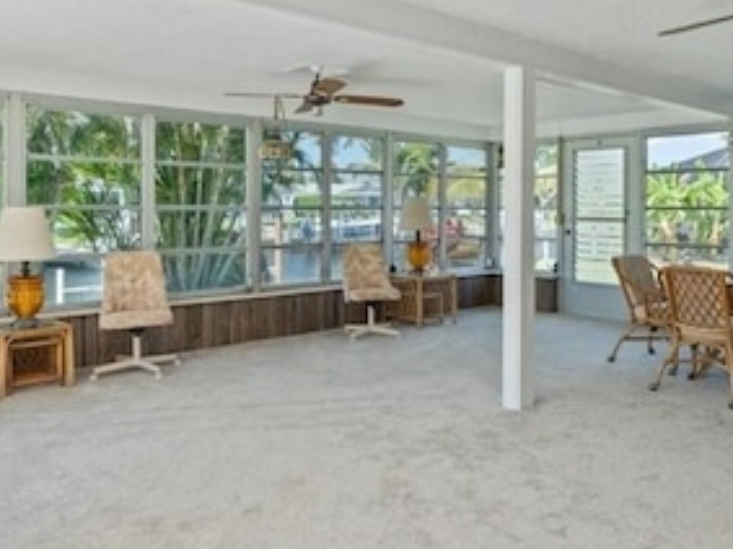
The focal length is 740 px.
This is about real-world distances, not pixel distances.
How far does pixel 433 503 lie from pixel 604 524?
0.68 meters

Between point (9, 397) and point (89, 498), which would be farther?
point (9, 397)

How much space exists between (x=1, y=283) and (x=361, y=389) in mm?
2785

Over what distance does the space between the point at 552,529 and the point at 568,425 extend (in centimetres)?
137

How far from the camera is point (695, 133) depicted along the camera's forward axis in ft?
23.7

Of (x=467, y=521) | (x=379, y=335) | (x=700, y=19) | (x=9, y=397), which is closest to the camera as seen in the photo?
(x=467, y=521)

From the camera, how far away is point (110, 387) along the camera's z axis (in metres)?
5.18

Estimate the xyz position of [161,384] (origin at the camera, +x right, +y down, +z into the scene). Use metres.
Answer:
(-1.40, 0.75, 5.25)

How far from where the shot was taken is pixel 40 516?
3.03 metres

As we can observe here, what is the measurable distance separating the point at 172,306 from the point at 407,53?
10.2 ft

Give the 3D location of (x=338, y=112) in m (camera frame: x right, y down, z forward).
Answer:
(-0.26, -1.62, 7.28)

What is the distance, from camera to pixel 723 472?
132 inches

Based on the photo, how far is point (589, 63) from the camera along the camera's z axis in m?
4.84

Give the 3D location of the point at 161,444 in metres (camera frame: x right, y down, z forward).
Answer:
(-1.05, 0.87, 3.95)

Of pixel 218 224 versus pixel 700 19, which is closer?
pixel 700 19

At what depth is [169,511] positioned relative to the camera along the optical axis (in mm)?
3067

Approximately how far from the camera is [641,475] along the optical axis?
3328 mm

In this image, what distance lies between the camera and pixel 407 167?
8358 mm

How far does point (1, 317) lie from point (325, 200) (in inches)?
126

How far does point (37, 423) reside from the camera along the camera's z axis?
14.3ft

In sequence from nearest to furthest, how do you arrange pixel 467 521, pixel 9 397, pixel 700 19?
pixel 467 521 → pixel 700 19 → pixel 9 397

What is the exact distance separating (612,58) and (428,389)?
258 centimetres

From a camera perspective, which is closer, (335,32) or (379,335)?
(335,32)
